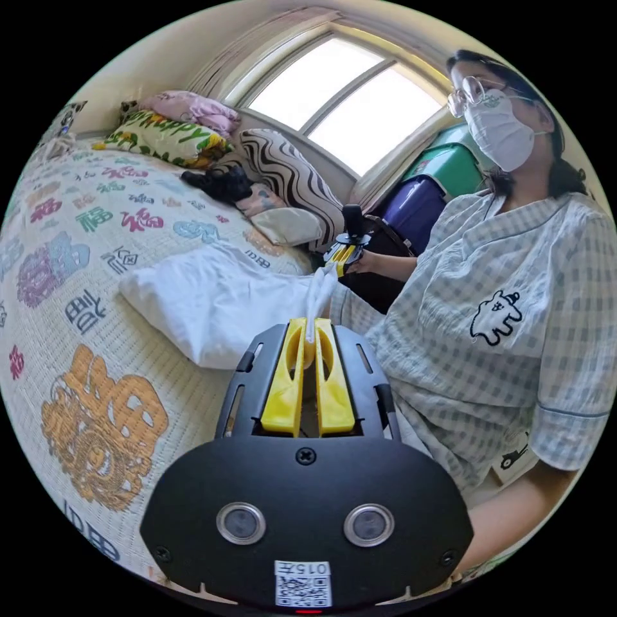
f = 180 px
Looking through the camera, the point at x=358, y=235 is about 419 millimeters away.
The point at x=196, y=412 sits 189 millimeters from the camera.
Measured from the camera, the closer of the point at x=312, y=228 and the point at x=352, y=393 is the point at x=352, y=393.
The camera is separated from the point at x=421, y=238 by 779 millimeters.
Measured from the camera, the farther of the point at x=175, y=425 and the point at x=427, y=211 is the point at x=427, y=211.
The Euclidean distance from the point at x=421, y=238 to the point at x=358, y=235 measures 607 millimeters.
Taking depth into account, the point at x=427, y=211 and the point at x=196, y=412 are 1101 millimeters apart.
